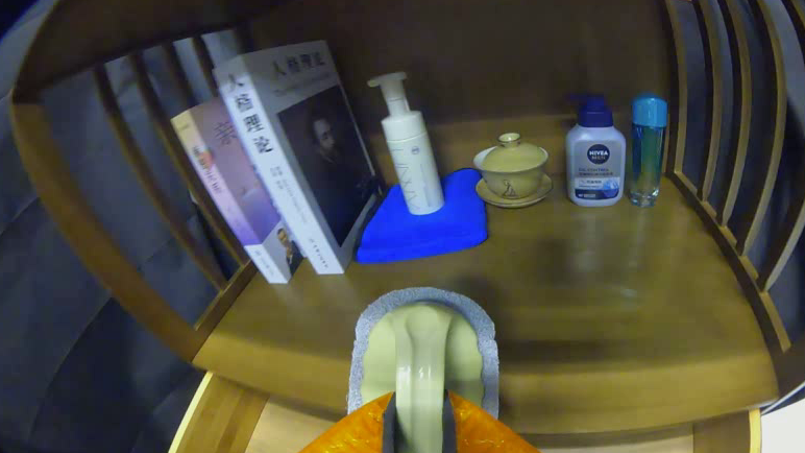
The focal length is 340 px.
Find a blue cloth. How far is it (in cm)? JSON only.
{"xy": [404, 235], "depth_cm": 35.0}
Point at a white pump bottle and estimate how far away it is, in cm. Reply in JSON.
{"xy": [404, 123], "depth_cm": 32.0}
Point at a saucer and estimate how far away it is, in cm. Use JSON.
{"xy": [491, 198], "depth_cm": 37.8}
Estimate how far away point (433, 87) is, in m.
0.372
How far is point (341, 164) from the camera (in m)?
0.361
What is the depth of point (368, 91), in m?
0.387
